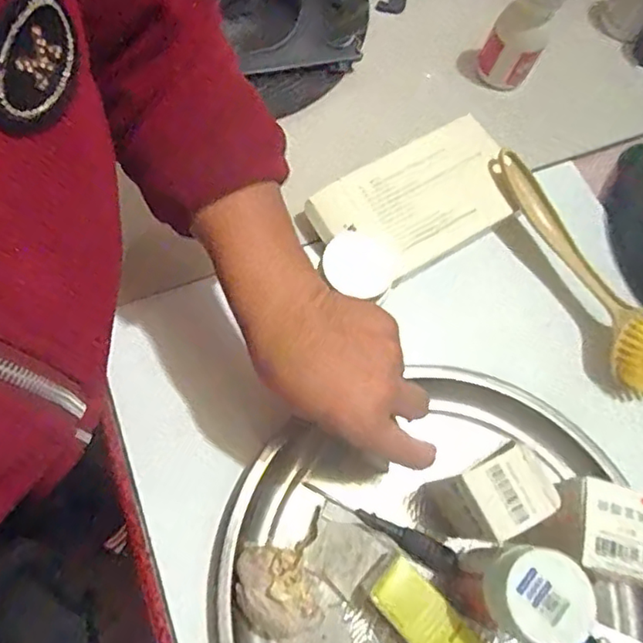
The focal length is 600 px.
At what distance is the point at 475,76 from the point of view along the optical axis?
576 millimetres

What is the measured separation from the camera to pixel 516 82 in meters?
0.56

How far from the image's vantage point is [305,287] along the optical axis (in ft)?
1.11

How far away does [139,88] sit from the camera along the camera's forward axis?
0.29 meters

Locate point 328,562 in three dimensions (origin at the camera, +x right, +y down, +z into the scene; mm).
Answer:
(3, 159, 418)

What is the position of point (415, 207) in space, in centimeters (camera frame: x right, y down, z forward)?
(7.5, -9.3, 48.4)

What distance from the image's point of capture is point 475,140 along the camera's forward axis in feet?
1.67

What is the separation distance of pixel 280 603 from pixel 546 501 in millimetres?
168

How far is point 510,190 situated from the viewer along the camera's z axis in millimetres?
506

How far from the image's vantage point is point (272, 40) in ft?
1.77

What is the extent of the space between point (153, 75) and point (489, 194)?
1.016 ft

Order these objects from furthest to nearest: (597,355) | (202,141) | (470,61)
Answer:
(470,61) > (597,355) > (202,141)

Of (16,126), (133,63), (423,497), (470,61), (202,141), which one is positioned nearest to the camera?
(16,126)

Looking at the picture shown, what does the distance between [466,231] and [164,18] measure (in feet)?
0.98

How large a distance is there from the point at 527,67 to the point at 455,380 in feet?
0.97

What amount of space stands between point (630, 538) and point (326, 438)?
0.624 feet

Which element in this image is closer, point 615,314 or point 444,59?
point 615,314

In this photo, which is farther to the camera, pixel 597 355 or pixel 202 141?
pixel 597 355

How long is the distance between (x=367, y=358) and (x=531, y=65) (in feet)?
1.18

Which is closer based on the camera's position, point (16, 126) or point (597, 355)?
point (16, 126)

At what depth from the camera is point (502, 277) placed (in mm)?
521

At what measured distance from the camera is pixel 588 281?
50.0 centimetres

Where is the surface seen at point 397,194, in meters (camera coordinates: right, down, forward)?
(0.061, -0.103, 0.485)
